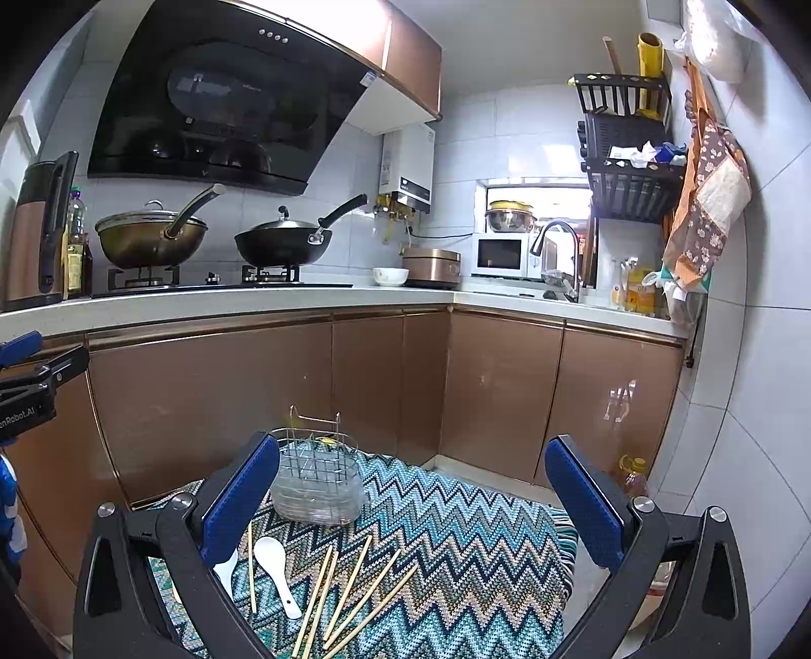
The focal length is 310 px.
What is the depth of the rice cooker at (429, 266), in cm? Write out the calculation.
Actual size ≈ 32.4 cm
Edge pixels: (401, 265), (461, 269)
Size in pixels = sqrt((461 - 401)^2 + (269 - 265)^2) = 60 px
Distance from the camera = focal length * actual size / size in pixels = 310 * 32.4 / 60 = 167.4 cm
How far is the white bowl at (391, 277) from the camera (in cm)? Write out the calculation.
Actual size ≈ 16.7 cm
Edge pixels: (373, 277), (407, 277)
Size in pixels = 407 - 373 = 34 px
Distance from the camera = focal length * actual size / size in pixels = 310 * 16.7 / 34 = 152.3 cm
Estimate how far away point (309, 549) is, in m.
0.36
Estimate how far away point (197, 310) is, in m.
0.46
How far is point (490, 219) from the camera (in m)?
1.62
